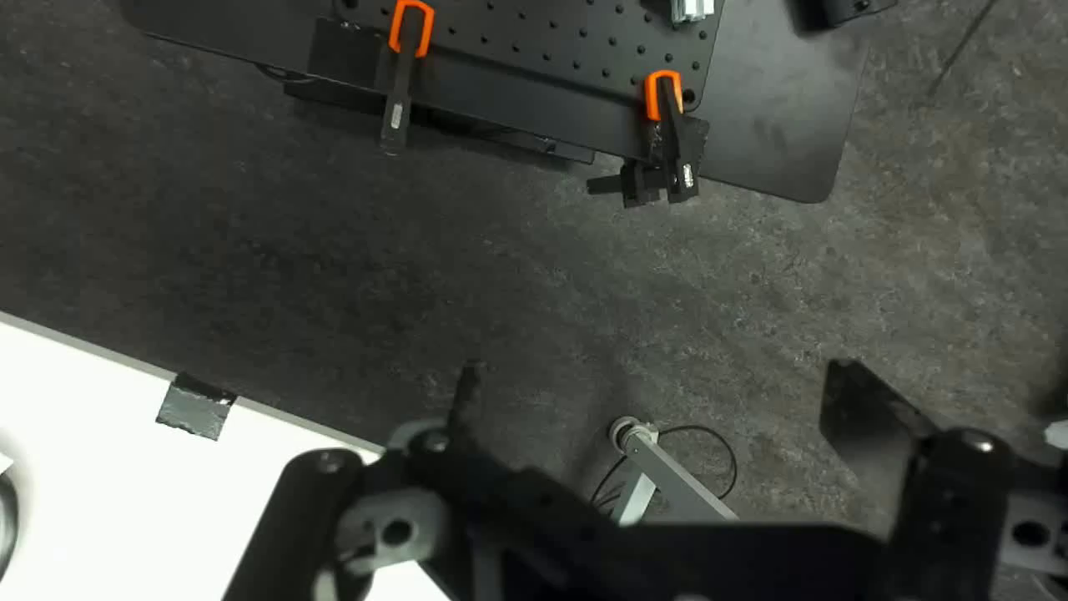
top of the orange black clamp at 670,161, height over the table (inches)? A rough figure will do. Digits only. 2
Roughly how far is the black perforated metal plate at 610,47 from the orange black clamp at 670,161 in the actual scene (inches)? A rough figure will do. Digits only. 4
